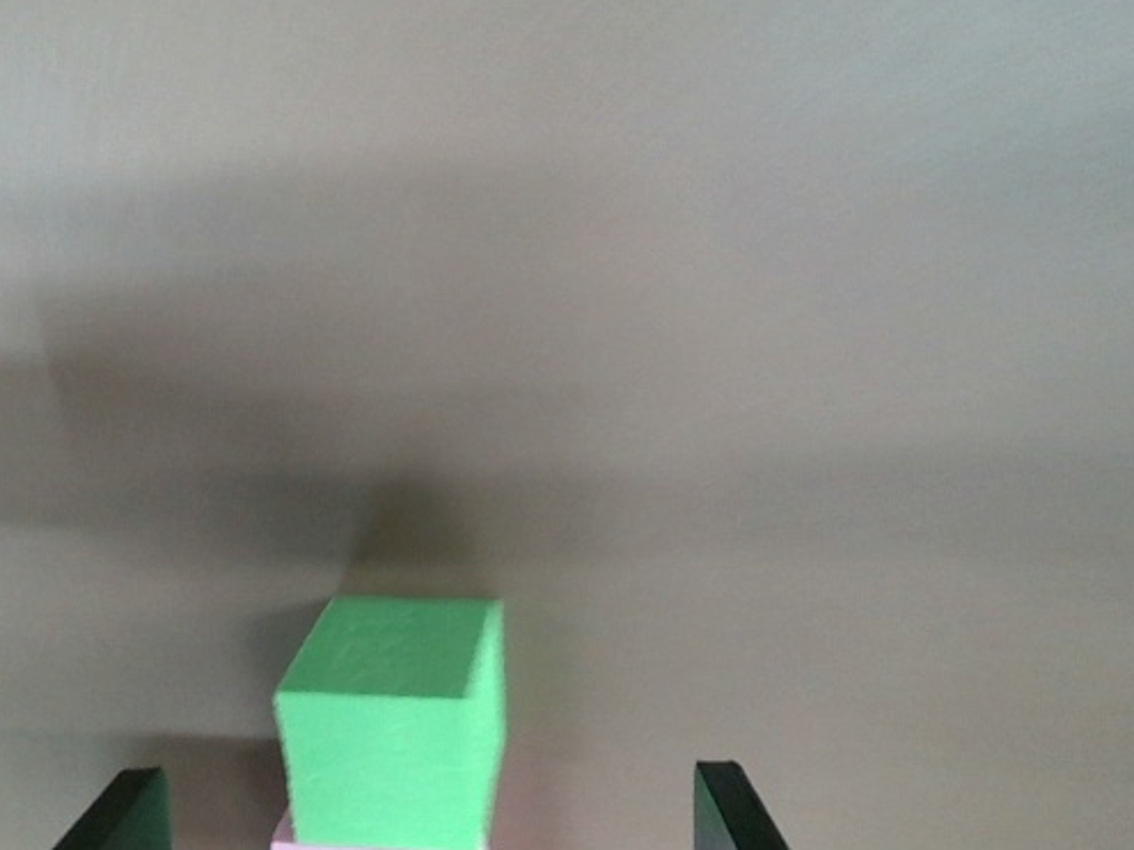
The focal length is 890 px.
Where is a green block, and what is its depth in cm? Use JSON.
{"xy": [390, 695], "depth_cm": 26.6}
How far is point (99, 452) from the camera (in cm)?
31.5
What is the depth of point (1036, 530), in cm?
27.9
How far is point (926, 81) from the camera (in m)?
0.24
